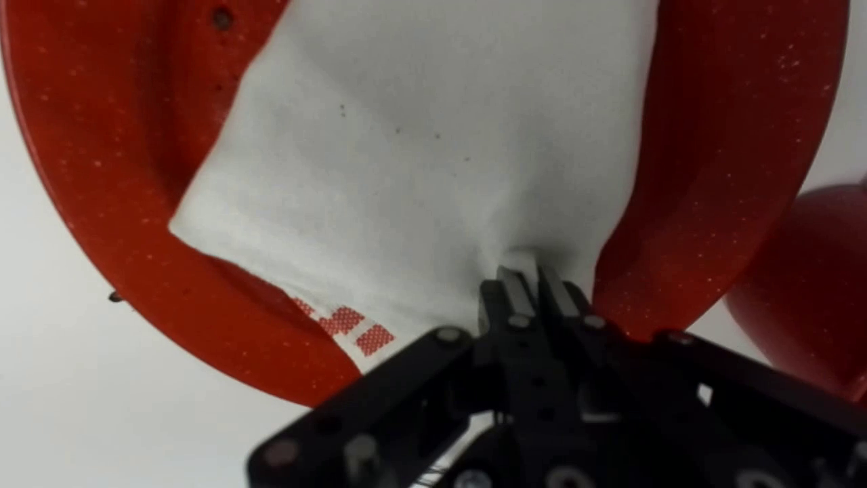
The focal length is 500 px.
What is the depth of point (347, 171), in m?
0.17
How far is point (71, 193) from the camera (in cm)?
17.0
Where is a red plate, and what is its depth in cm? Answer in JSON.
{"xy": [124, 68], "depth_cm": 15.9}
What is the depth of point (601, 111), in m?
0.16
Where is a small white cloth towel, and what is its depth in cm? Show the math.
Pixel: (423, 160)
Endpoints: (191, 185), (632, 185)
Size in pixels = 632 − 191 = 441 px
Real size ≈ 15.0 cm
Depth = focal length × real size / size in pixels = 500 × 15.0 / 441 = 17.0 cm
